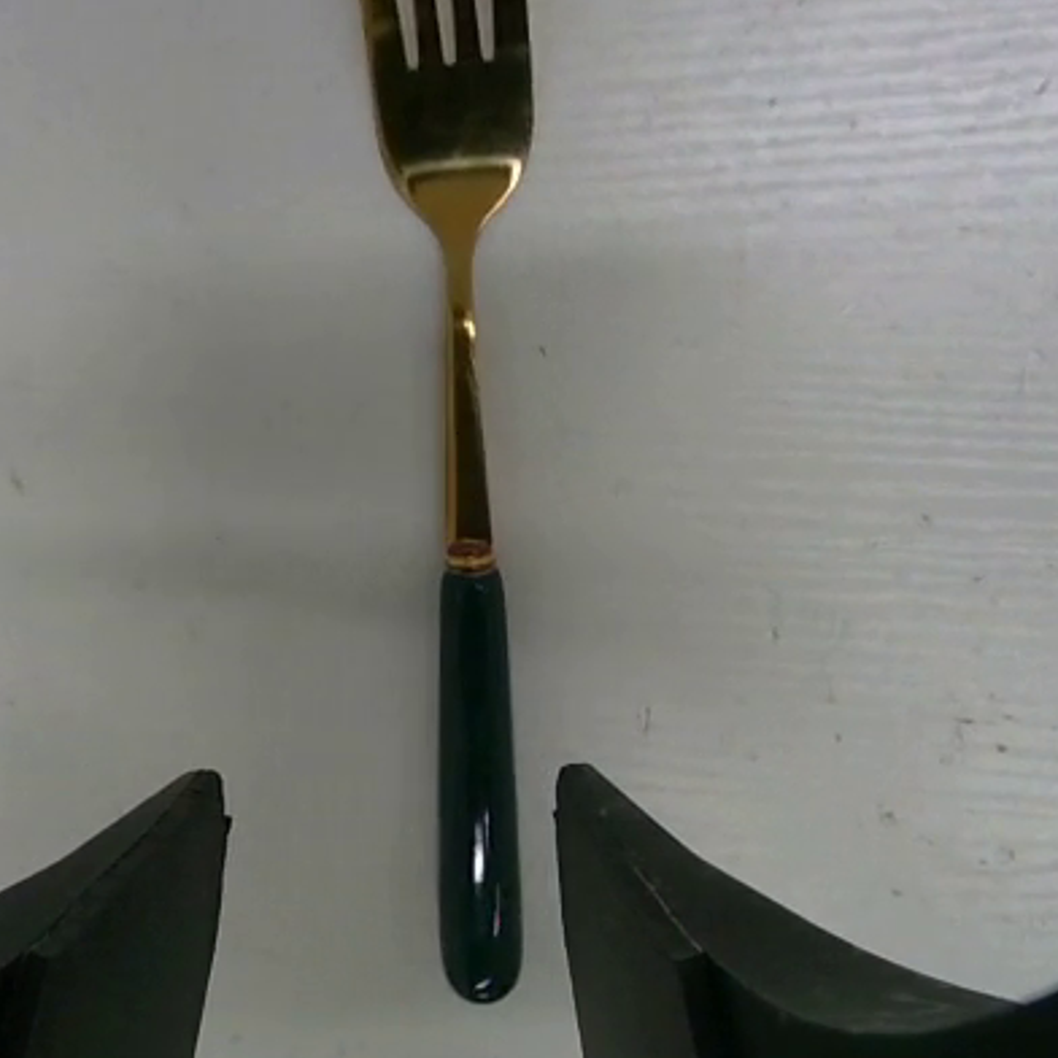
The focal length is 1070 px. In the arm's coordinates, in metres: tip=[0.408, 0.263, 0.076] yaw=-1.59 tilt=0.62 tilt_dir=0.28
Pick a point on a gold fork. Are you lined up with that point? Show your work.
Gold fork: at (454, 117)
Spot straight below the gripper: (440, 705)
Error right in the picture ≈ 0.003 m
Error up in the picture ≈ 0.092 m
Picture right, in the arm's axes = (cos(yaw), sin(yaw)) = (cos(-1.59), sin(-1.59)) = (-0.019, -1.000)
Picture up, in the arm's axes = (-sin(yaw), cos(yaw)) = (1.000, -0.019)
Move = error right * picture right + error up * picture up = 0.003 * (-0.019, -1.000) + 0.092 * (1.000, -0.019) = (0.092, -0.005) m
Goal = tip + move = (0.408, 0.263) + (0.092, -0.005) = (0.500, 0.258) m
Length of the move = sqrt(0.092^2 + (-0.005)^2) = 0.092 m
Lined up (within 0.02 m)? 0.092 >= 0.02, so no
